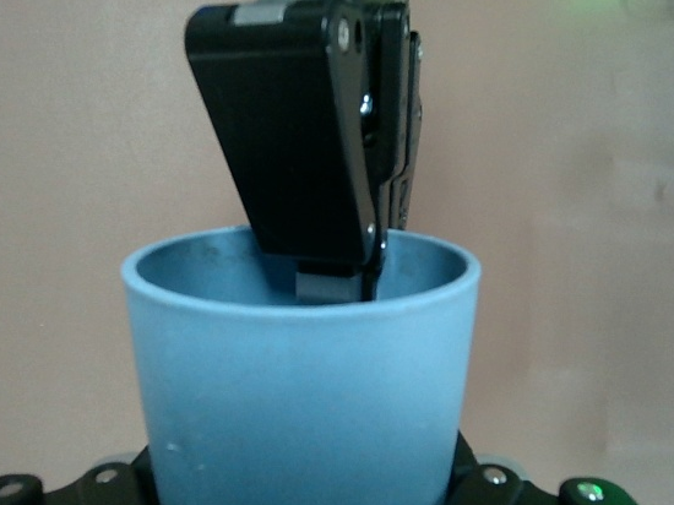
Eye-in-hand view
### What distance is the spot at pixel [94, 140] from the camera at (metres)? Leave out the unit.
0.431

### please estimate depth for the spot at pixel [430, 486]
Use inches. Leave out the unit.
3.9

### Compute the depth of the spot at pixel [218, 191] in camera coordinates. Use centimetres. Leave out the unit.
45.5

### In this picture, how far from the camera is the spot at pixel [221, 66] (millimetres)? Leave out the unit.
79

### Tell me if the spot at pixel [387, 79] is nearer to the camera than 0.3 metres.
Yes

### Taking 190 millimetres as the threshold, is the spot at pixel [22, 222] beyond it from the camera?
Yes

